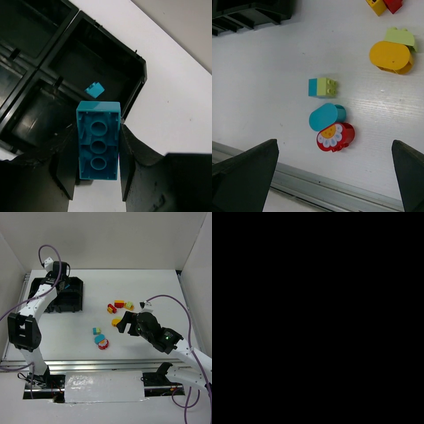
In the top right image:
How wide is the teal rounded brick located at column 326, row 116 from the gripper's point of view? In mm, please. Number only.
37

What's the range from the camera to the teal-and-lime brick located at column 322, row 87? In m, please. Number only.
0.35

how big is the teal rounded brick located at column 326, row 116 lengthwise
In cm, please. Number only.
7

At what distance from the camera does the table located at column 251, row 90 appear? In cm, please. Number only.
49

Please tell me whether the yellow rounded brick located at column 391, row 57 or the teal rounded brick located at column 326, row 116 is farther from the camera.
teal rounded brick

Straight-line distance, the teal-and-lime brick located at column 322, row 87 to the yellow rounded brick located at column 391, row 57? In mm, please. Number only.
126

